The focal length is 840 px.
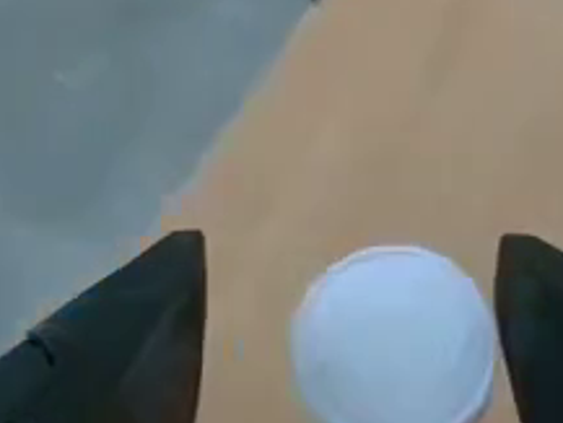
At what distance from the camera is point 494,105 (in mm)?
184

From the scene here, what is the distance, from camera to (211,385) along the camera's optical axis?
170 millimetres

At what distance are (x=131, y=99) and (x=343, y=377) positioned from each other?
1.349 meters

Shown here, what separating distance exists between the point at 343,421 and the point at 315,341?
10 mm

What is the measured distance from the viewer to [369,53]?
19.8cm

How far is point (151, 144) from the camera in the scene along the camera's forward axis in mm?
1363

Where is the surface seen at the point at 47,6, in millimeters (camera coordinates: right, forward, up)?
(-439, 1556, 387)

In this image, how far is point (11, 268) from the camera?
1317mm

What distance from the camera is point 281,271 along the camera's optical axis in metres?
0.177

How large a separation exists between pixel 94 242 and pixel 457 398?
1.245 meters

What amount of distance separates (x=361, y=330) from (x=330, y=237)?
0.073 metres

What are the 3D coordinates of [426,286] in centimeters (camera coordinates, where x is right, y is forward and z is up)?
(1.8, 10.7, -0.9)

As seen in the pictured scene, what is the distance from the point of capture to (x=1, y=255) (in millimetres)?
1333

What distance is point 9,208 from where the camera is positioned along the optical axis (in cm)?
136.7

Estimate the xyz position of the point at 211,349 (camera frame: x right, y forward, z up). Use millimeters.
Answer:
(-14, 173, -27)

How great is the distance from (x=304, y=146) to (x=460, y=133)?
0.114 feet

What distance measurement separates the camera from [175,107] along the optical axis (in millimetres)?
1383
